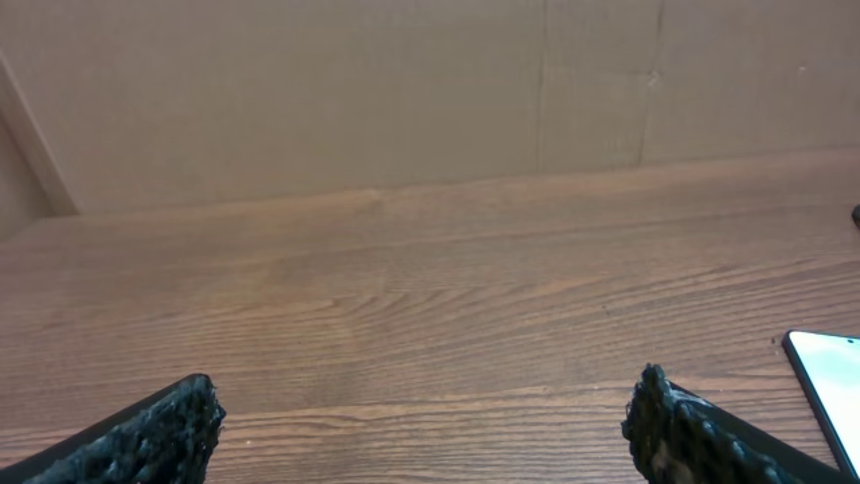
**Should the TCP slide left or right to align with the phone?
A) right B) left**
A

**how far in front of the tool tip is the phone, along the approach
A) 40.9 cm B) 25.3 cm C) 15.7 cm**
C

